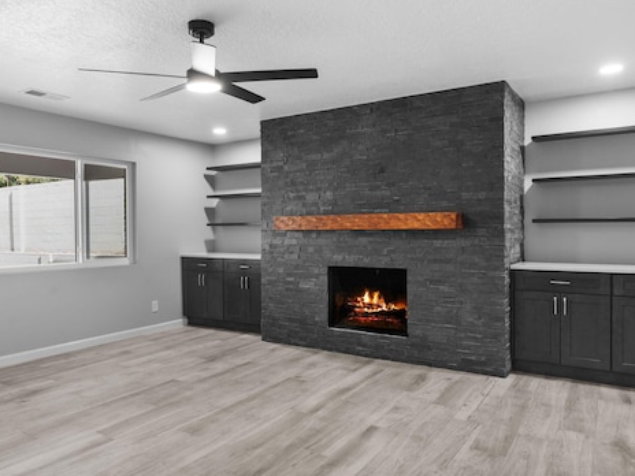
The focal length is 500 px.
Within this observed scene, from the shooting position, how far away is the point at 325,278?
511 cm

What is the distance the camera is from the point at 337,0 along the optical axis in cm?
272

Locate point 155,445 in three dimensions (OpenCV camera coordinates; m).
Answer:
(-0.94, 1.21, 2.85)

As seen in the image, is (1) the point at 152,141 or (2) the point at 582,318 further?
(1) the point at 152,141

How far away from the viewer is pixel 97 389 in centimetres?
385

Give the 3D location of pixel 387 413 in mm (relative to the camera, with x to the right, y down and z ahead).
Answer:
(472, 1183, 3344)

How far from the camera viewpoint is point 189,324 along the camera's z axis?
645 cm

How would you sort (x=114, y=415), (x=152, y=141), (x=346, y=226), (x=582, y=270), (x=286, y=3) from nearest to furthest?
1. (x=286, y=3)
2. (x=114, y=415)
3. (x=582, y=270)
4. (x=346, y=226)
5. (x=152, y=141)

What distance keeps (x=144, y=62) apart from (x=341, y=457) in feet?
9.76

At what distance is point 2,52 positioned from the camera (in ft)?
10.9

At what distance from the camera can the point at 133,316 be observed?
5819mm

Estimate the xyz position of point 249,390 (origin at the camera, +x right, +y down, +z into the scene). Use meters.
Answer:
(-0.53, 1.18, 3.82)

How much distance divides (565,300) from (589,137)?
1518 mm

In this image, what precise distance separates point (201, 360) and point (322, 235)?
1.71 meters

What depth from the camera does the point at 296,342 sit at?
5292 mm

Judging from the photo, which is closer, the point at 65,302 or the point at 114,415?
the point at 114,415

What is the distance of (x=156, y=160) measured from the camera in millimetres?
6139

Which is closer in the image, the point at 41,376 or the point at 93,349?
the point at 41,376

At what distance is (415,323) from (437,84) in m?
2.12

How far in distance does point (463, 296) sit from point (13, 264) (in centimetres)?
428

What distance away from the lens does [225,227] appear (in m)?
6.86

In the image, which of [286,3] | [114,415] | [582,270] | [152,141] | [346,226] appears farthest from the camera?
[152,141]

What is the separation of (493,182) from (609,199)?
1.15 metres
